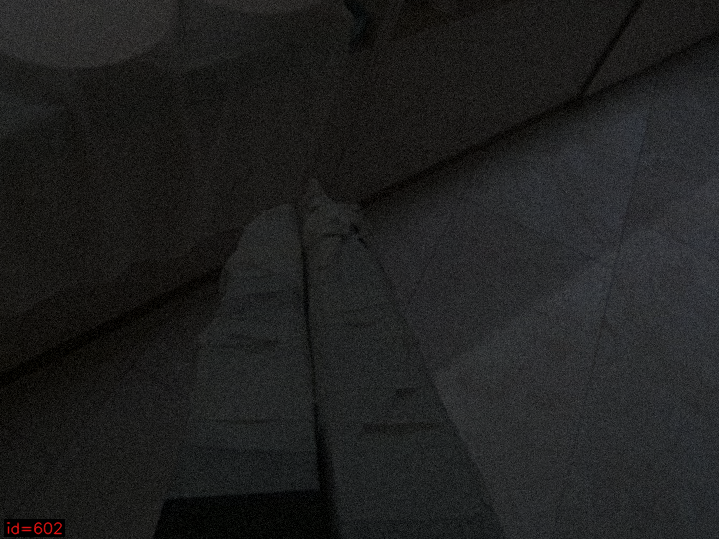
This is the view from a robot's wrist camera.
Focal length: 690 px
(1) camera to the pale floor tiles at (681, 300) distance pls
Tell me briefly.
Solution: The camera is 153.8cm from the pale floor tiles at (681, 300).
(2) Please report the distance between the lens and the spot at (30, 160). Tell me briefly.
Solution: 70.0cm from the camera.
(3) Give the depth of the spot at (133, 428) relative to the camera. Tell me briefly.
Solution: The camera is 99.3cm from the spot at (133, 428).
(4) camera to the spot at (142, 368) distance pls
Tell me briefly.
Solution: Close to 106.0cm.
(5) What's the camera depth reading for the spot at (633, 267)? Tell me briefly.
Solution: The camera is 156.7cm from the spot at (633, 267).
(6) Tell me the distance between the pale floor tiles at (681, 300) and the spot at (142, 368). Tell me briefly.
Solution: It comes to 110.6cm.
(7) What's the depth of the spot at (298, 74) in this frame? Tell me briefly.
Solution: 94.9cm.
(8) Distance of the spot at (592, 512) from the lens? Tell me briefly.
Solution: The depth is 114.7cm.
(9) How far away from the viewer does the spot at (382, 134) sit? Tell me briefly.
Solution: Estimated at 126.1cm.
